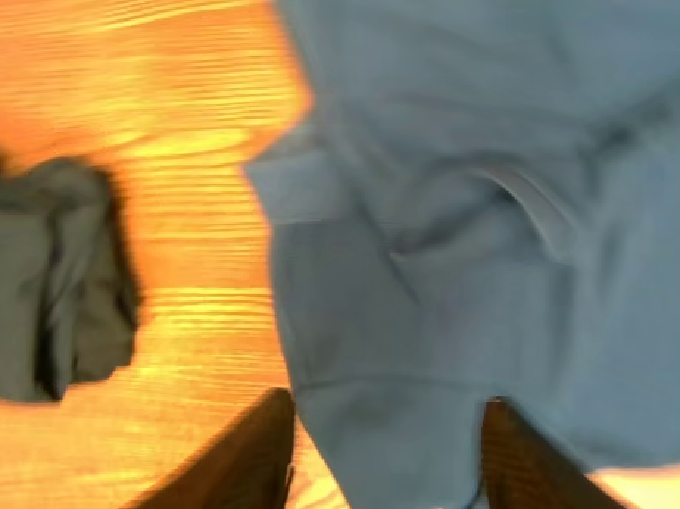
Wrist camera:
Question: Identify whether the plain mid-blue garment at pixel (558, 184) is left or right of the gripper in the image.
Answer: Right

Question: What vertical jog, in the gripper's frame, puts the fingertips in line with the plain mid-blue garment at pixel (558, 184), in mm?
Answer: Down 38 mm

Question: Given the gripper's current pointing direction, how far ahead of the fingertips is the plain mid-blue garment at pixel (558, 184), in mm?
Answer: 253 mm

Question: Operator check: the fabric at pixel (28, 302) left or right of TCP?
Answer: Left

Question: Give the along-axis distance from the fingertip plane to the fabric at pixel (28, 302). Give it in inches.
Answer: 7.9 in

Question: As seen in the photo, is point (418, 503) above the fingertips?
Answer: No

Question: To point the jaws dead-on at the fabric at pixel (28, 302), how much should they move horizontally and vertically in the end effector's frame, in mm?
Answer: Left 248 mm, down 105 mm

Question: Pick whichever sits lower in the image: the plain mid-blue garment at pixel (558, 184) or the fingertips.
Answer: The fingertips

